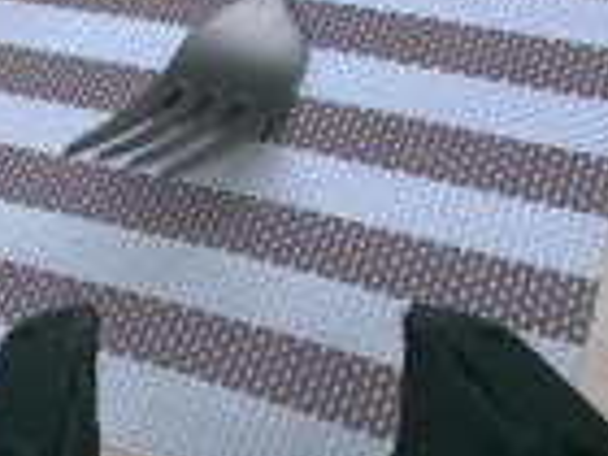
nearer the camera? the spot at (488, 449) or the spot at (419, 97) The spot at (488, 449)
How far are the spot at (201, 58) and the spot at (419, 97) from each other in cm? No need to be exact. 4 centimeters
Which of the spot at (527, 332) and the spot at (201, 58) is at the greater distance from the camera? The spot at (201, 58)
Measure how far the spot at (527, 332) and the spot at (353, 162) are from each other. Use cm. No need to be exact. 4 centimeters
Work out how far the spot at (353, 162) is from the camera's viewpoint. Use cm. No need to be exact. 16 centimeters
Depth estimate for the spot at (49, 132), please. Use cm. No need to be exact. 17 centimeters
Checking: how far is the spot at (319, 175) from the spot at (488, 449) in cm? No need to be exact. 9 centimeters
